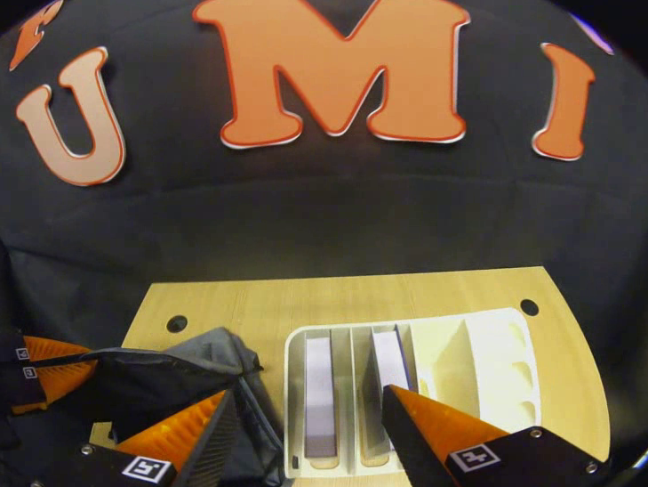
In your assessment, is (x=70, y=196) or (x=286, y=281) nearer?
(x=70, y=196)

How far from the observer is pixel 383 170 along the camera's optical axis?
43.6 centimetres

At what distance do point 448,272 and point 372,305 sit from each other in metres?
0.231

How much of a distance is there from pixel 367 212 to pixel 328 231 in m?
0.090

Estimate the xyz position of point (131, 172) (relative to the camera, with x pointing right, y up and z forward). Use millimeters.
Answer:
(-327, 153, 399)

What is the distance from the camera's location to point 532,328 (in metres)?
0.493

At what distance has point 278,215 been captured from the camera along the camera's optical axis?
515 mm

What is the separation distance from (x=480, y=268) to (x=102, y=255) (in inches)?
36.81

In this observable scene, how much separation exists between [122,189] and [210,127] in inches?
8.84

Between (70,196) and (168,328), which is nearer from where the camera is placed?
(70,196)

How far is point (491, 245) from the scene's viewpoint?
57.6 centimetres

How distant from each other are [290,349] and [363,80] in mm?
406

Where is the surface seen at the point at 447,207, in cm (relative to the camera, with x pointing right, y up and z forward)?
(23.2, 8.0, 49.7)

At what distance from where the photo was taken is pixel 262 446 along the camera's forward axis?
0.311 meters

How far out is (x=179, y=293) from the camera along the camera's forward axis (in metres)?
0.659

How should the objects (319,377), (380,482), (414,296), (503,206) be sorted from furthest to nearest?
(414,296), (503,206), (380,482), (319,377)

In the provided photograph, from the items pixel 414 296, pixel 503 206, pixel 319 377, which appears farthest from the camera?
pixel 414 296

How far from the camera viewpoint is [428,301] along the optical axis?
0.595m

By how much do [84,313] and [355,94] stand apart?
95.5 centimetres

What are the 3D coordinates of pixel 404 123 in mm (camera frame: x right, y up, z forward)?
(117, 197, 365)

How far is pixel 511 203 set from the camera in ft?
1.566

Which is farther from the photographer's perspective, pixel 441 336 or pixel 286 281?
pixel 286 281

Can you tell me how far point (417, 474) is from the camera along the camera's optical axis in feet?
0.236
